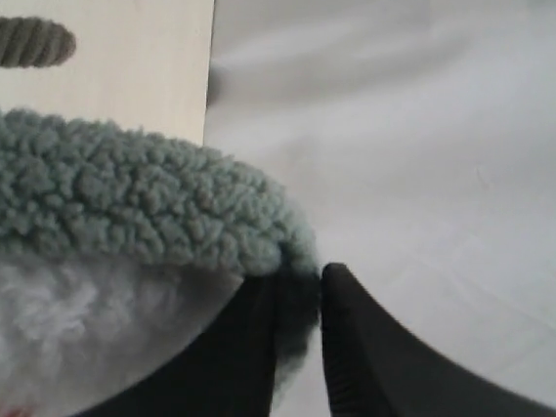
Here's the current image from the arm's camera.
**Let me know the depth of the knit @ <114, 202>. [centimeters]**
10.0cm

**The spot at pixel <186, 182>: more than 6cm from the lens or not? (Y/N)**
Y

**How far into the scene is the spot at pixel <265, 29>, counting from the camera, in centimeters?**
48.7cm

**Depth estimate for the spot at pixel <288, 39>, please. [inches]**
18.7in

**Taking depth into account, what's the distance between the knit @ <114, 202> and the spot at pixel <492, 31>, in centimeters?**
40.1cm

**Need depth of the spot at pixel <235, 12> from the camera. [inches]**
19.9in

